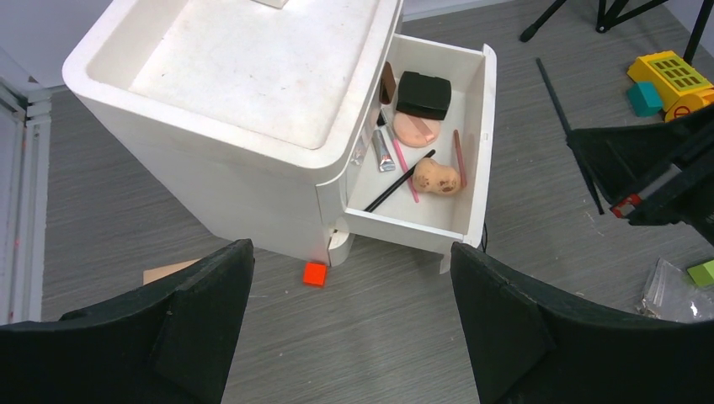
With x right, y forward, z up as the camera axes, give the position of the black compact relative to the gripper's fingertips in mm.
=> (87, 301, 159)
